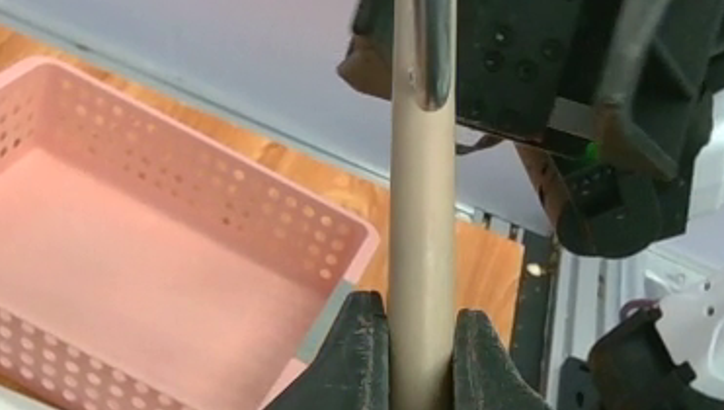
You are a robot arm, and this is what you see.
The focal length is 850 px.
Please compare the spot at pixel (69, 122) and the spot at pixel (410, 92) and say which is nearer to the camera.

The spot at pixel (410, 92)

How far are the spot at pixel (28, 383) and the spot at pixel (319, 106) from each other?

44.0 cm

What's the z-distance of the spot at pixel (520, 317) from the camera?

74.5 cm

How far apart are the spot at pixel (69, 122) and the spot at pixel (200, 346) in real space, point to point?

21.3 cm

